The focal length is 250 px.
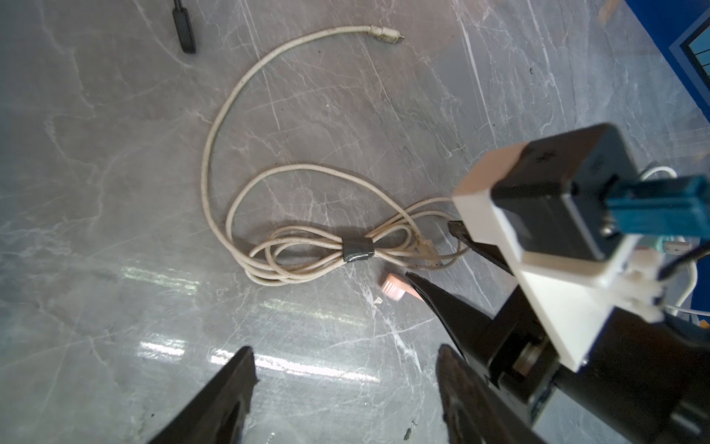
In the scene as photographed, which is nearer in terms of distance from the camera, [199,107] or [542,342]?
[542,342]

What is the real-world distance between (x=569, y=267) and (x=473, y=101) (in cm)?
22.8

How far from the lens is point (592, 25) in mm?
348

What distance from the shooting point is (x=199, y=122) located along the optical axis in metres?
0.166

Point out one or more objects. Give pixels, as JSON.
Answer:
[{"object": "coiled white charging cable", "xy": [291, 246]}]

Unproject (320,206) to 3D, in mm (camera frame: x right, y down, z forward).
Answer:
(-21, -9, 199)

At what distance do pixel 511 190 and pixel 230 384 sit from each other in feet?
0.356

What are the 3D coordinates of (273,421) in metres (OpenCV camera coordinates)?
(-0.055, 0.144, 0.188)

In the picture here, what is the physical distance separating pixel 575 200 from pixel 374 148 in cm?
15.7

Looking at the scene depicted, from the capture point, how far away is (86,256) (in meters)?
0.146

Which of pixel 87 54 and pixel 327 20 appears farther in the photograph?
pixel 327 20

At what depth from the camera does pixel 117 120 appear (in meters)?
0.150

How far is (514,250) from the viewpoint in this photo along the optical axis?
95mm

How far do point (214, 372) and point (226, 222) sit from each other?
0.319ft

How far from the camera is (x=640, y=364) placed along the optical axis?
0.106 m

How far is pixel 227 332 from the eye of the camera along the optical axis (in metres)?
0.175

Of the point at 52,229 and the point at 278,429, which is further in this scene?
the point at 278,429

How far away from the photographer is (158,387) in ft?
0.525
